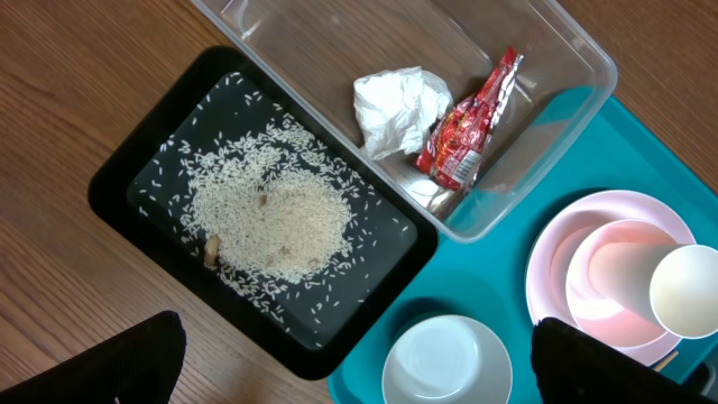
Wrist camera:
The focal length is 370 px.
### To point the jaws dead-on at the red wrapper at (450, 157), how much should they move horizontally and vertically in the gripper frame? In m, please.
0.080 m right / 0.035 m down

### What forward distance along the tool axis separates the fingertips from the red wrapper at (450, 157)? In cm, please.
24.2 cm

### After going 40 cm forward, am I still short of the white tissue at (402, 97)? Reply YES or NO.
NO

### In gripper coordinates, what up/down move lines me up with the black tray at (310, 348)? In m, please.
0.220 m down

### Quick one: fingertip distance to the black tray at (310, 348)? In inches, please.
11.7 in

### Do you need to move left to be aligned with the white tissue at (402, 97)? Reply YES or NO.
NO

